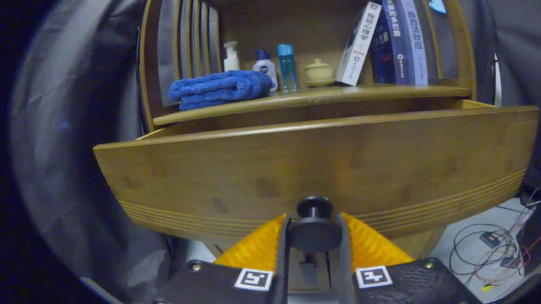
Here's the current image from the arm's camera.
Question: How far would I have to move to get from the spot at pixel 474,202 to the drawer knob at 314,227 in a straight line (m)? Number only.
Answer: 0.171

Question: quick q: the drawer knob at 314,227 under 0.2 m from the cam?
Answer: Yes

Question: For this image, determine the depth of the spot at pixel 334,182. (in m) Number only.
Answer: 0.139

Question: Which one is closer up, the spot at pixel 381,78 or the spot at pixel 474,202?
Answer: spot at pixel 474,202

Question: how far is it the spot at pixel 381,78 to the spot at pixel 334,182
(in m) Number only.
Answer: 0.446

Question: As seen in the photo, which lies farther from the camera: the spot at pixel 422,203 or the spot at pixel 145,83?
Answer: spot at pixel 145,83

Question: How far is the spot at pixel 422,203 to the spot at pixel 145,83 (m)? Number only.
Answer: 0.423

